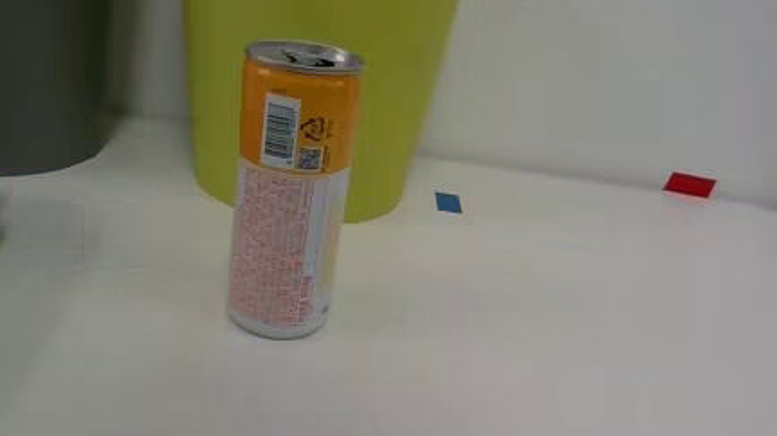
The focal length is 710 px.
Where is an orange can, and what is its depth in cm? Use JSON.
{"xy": [298, 128], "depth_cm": 29.2}
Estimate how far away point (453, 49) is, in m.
0.584
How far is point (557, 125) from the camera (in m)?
0.620
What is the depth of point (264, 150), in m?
0.300
